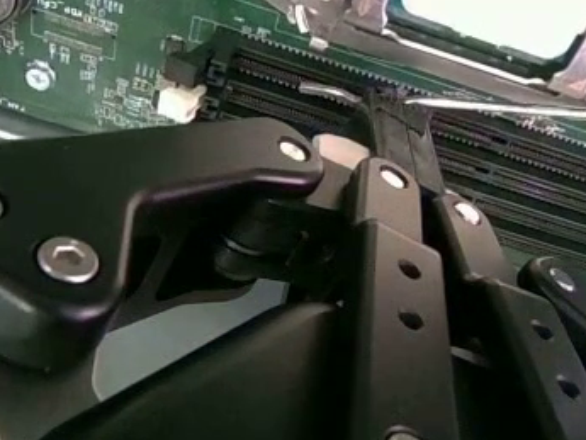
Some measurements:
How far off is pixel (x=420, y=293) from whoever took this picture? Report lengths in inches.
~3.5 in

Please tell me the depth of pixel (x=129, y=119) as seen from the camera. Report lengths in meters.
~0.185 m

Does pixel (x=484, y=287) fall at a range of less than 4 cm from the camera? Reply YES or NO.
NO

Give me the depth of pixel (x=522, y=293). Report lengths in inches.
~4.0 in

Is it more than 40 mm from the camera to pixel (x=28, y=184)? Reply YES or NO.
YES

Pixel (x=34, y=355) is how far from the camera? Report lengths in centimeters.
~7.3 cm

